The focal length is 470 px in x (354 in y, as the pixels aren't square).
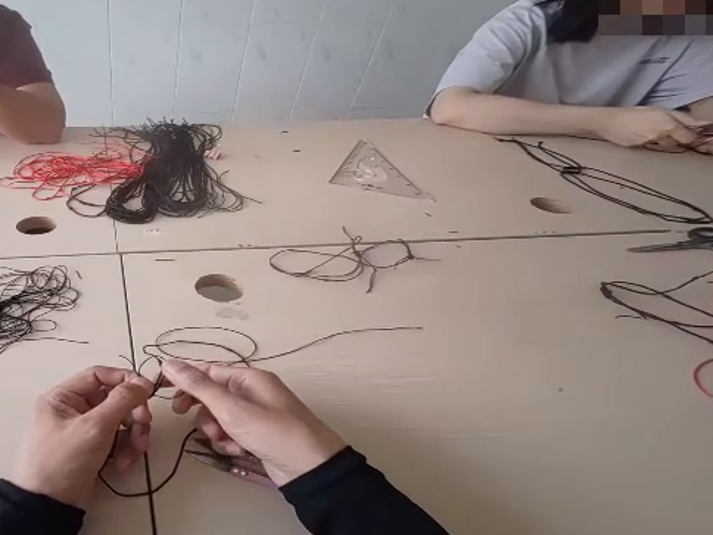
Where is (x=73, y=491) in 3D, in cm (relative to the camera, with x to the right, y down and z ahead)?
(-15.0, 17.3, 22.5)

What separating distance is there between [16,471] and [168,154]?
67.1 cm

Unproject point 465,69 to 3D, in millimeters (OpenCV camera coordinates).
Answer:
(180, -499, 1090)

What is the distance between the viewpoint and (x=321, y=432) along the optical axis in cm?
28.7

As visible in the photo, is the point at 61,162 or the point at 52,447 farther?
the point at 61,162

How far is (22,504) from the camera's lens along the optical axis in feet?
0.646

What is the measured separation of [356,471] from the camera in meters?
0.274

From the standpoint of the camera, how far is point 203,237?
1.819ft

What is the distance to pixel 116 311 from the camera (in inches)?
16.14

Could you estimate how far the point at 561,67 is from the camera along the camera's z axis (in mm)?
1184

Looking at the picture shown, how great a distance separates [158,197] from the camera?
608 mm

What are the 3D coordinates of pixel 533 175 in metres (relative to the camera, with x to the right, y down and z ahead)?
(0.240, -0.185, 0.914)

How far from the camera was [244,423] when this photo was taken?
0.275m

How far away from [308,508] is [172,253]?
0.361m

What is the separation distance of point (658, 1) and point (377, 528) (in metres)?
1.163

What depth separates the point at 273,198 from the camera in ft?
2.213

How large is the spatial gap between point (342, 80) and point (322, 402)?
6.329ft

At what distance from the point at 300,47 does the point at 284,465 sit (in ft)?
6.426

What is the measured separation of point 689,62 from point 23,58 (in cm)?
124.8
